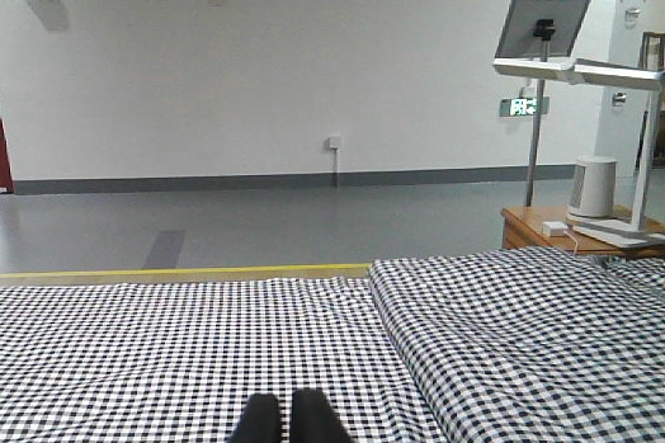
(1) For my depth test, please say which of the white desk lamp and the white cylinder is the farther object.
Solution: The white cylinder.
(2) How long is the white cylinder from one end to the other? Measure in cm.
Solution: 18 centimetres.
